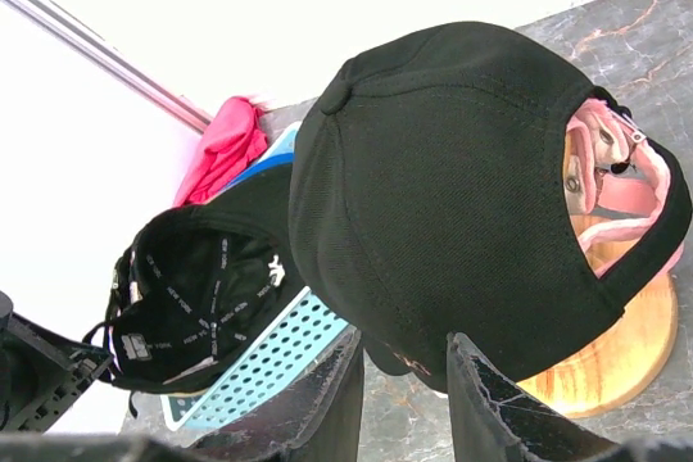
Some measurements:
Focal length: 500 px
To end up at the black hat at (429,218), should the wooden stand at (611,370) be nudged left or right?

Left

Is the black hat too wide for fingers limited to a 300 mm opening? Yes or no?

No

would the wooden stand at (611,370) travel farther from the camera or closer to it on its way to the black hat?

Closer

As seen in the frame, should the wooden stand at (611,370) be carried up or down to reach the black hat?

Up

